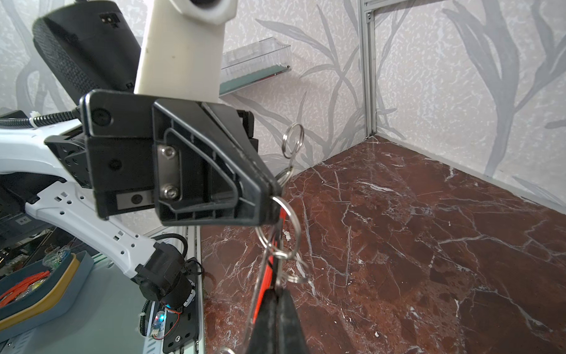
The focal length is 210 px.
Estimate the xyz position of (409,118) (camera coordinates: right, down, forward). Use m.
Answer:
(0.405, -0.174, 0.689)

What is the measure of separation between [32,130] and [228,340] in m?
0.42

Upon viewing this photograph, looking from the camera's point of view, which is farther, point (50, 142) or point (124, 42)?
point (50, 142)

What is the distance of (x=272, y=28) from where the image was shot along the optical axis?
0.60m

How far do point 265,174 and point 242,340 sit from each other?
42.1 centimetres

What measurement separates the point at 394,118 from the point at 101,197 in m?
0.83

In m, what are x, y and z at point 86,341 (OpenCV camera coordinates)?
(-0.453, 0.355, 0.456)

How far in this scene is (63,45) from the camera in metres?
0.14

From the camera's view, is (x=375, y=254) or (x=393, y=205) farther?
(x=393, y=205)

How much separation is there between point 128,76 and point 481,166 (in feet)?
2.42

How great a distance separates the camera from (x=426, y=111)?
630 millimetres

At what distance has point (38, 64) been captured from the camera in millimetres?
450

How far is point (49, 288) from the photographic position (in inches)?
20.28

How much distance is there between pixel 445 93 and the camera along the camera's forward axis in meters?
0.56

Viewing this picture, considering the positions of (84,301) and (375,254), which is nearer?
(375,254)

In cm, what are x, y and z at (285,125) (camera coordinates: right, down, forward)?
(0.7, -16.9, 73.9)

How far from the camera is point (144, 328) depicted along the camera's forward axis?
1.454 feet

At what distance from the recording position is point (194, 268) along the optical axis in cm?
53.1

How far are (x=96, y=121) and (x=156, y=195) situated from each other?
44 millimetres

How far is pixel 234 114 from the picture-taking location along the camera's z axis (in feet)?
0.40

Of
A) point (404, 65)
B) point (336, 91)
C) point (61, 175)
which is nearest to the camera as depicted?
point (61, 175)

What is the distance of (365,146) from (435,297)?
19.69 inches

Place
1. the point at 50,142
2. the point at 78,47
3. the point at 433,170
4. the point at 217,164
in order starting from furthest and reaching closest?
the point at 433,170 → the point at 50,142 → the point at 78,47 → the point at 217,164
